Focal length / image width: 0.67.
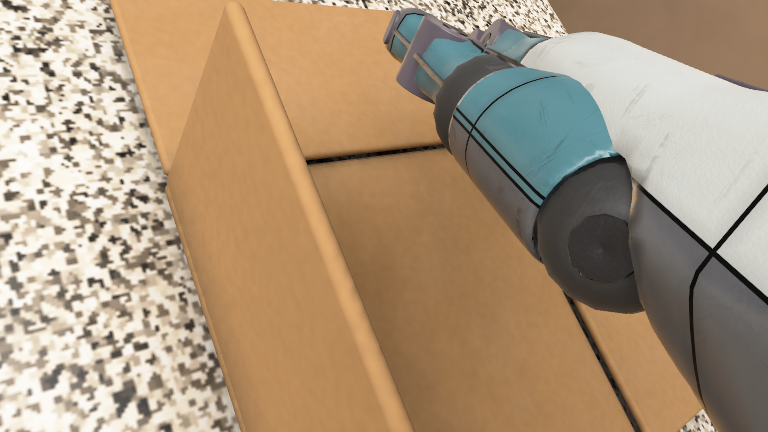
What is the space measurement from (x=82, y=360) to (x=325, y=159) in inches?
6.07

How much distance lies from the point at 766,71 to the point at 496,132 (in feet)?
6.98

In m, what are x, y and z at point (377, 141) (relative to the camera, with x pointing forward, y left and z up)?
(0.303, 0.004, 0.044)

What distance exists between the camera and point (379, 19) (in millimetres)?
356

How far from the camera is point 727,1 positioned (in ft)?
5.93

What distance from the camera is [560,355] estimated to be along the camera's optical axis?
308 mm

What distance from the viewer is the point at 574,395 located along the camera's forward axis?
0.30 meters

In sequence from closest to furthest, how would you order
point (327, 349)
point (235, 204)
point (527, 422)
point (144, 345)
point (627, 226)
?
1. point (627, 226)
2. point (327, 349)
3. point (235, 204)
4. point (144, 345)
5. point (527, 422)

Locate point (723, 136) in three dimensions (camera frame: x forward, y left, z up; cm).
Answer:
(7.7, -5.1, 1.2)

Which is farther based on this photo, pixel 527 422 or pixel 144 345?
pixel 527 422

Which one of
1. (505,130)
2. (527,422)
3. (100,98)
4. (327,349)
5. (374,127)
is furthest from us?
(374,127)

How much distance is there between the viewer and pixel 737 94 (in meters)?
0.08

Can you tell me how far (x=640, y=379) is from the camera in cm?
32.4

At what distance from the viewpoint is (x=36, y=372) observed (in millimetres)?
185

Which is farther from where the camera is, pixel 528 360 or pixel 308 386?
pixel 528 360

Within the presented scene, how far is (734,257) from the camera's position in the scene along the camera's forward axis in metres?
0.07

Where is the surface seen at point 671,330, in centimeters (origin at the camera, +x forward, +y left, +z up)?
(7.9, -4.4, -1.7)

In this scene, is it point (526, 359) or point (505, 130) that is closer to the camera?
point (505, 130)

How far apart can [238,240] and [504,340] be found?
17.6cm

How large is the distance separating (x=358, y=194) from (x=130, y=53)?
13.2 centimetres

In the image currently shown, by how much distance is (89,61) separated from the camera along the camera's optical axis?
0.816 feet

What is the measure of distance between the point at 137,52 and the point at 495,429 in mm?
257

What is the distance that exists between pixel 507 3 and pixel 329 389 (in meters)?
0.44
